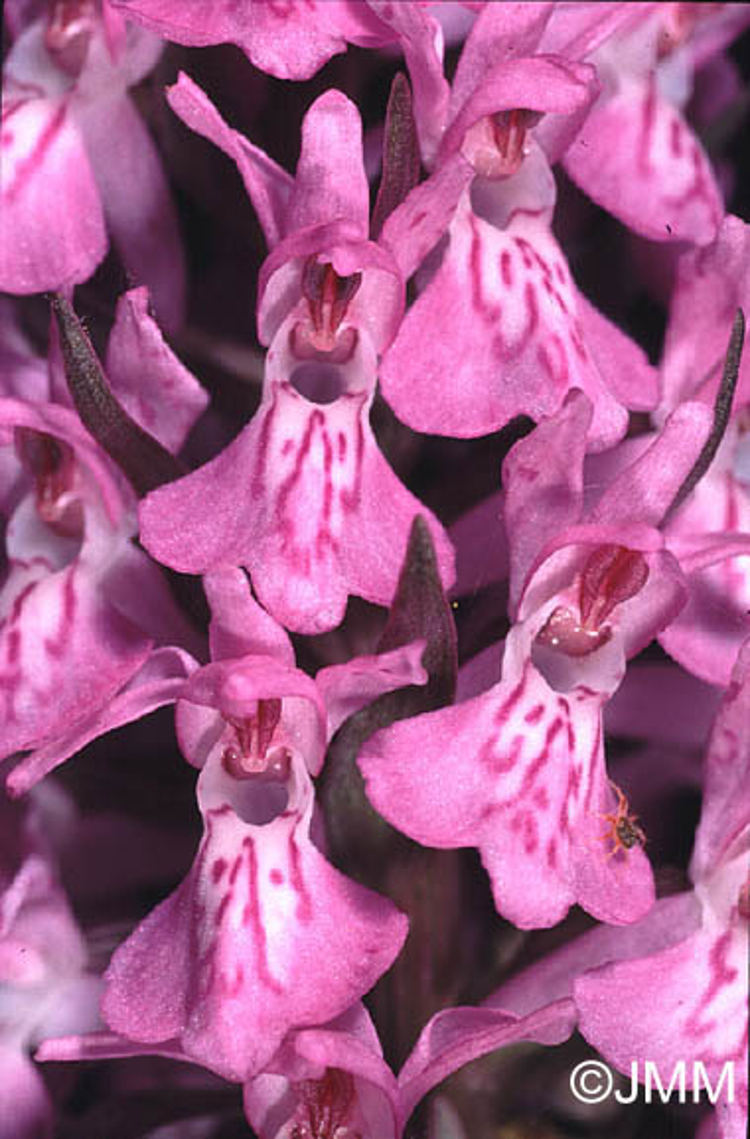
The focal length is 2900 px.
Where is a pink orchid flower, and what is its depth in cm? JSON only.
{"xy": [310, 385], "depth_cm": 9.0}
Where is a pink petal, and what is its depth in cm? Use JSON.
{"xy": [249, 938], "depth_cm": 8.5}
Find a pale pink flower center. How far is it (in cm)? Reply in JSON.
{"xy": [595, 601], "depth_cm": 8.9}
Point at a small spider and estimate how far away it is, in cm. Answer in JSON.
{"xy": [622, 828], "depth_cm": 8.7}
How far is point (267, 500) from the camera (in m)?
0.09
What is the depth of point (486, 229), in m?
0.09
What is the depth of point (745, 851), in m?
0.09
